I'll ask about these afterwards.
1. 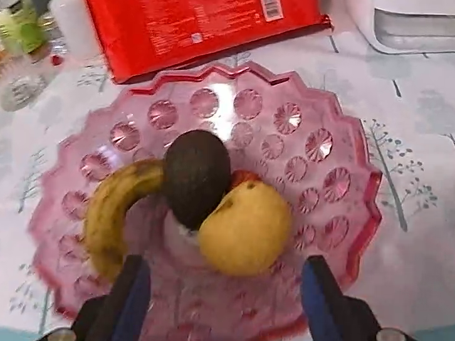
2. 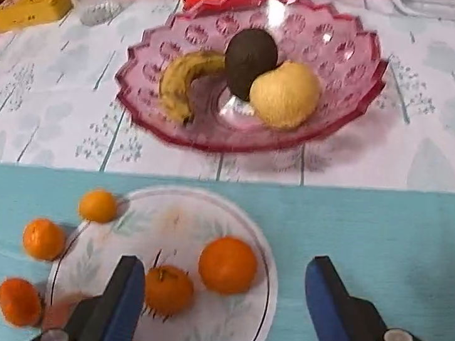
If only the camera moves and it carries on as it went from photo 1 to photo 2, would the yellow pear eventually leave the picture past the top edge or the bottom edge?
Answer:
The top edge.
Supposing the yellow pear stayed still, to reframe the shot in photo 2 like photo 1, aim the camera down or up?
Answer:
Up.
